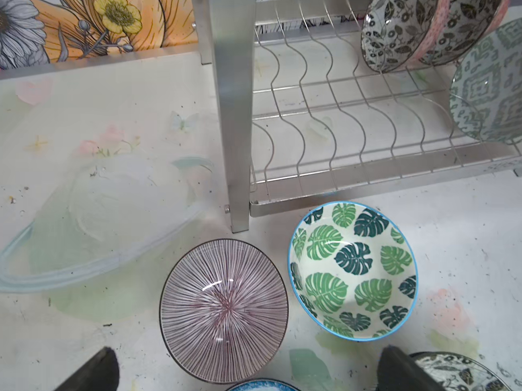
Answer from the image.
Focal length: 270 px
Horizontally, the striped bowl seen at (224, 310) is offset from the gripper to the left.
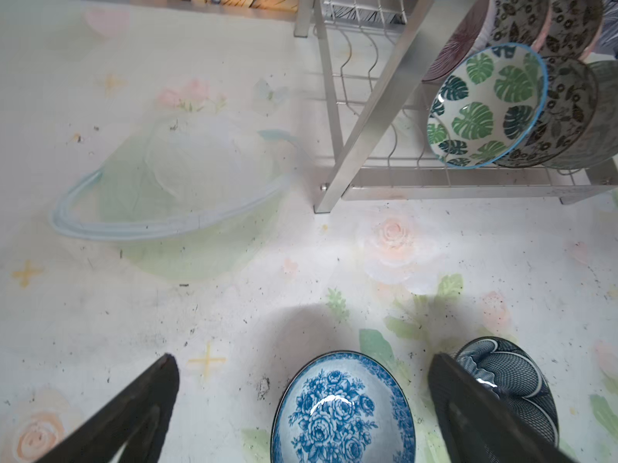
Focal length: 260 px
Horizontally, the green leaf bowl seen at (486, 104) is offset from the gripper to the right.
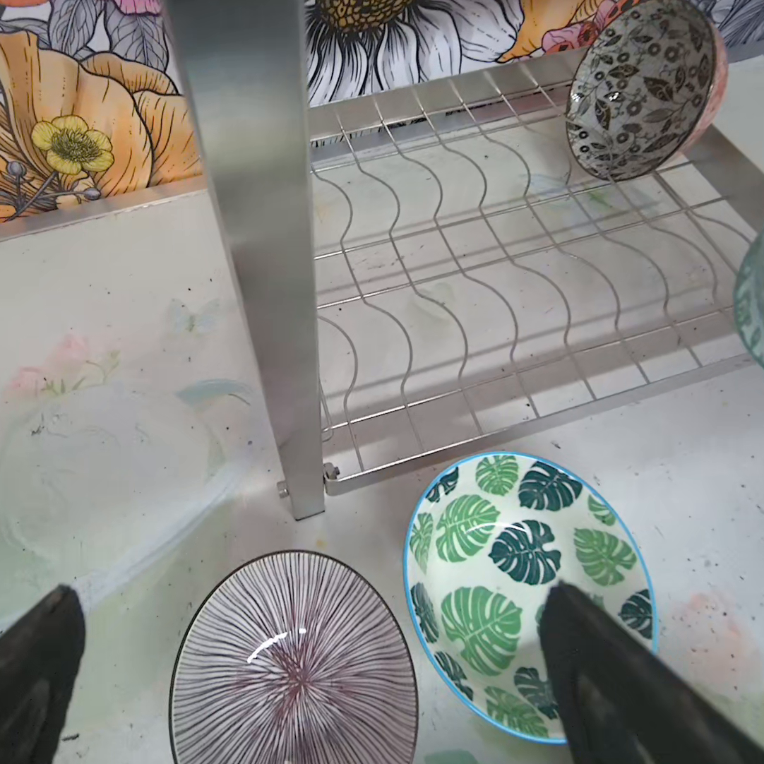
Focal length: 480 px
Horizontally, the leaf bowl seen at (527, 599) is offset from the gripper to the right.
